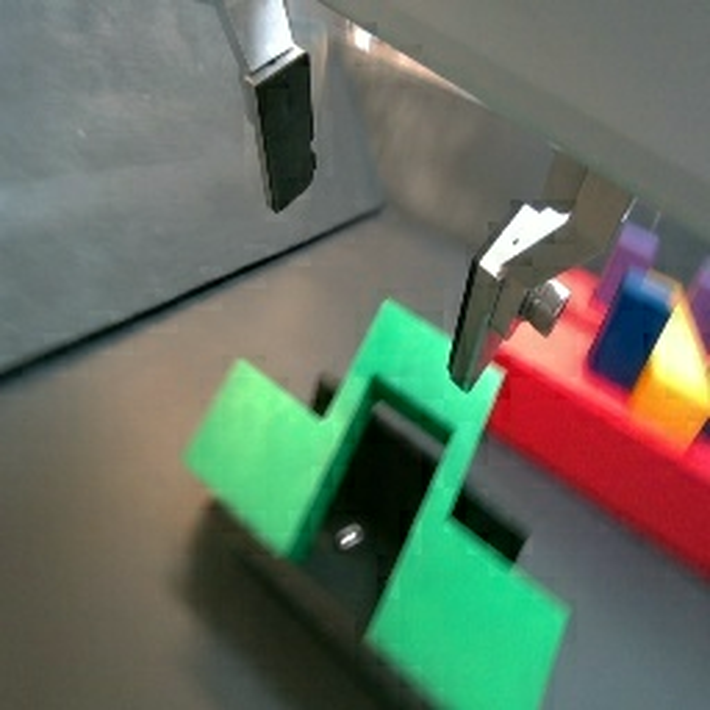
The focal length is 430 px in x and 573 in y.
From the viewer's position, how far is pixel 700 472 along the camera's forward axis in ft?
0.875

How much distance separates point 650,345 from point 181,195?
14.17 inches

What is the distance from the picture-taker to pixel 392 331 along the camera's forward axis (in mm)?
204

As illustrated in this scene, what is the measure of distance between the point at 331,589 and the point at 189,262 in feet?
0.765

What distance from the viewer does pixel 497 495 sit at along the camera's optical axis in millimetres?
286

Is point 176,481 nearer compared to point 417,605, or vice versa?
point 417,605

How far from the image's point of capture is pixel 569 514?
293 millimetres

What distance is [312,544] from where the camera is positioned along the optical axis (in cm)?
21.2

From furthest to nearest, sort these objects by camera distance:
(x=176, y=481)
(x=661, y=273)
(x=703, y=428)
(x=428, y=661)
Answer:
1. (x=661, y=273)
2. (x=703, y=428)
3. (x=176, y=481)
4. (x=428, y=661)

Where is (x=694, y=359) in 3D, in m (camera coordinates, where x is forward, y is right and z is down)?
(0.307, 0.249, 0.003)

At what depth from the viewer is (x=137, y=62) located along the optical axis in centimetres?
35.2

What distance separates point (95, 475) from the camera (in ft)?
0.711

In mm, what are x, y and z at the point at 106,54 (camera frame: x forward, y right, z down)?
(331, -186, -174)

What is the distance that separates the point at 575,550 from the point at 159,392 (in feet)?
0.889

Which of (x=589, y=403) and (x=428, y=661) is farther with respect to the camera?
(x=589, y=403)

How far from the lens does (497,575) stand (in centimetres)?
16.5

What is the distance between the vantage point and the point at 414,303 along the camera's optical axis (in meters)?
0.452

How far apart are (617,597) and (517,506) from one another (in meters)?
0.065

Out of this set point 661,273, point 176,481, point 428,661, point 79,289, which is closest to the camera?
point 428,661

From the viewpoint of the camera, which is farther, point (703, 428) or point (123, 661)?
point (703, 428)

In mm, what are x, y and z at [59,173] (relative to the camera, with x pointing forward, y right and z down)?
(283, -190, -90)

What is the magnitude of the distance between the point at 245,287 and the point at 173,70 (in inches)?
6.20

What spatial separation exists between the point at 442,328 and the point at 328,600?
299mm
